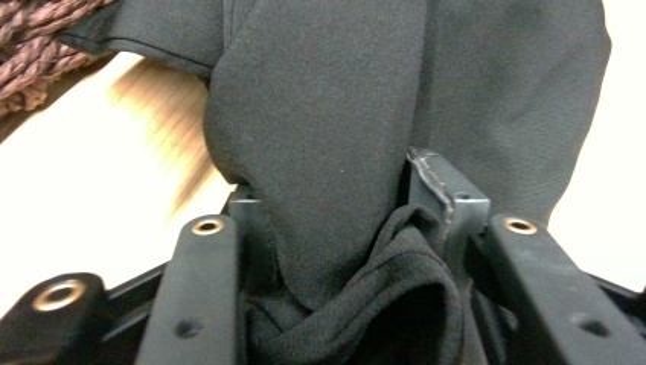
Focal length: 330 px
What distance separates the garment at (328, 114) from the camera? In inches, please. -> About 3.2 in.
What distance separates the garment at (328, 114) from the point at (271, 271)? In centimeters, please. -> About 4.2 cm.
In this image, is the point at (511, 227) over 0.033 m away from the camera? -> Yes.
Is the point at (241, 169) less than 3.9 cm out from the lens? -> No.
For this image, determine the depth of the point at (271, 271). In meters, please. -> About 0.084 m.
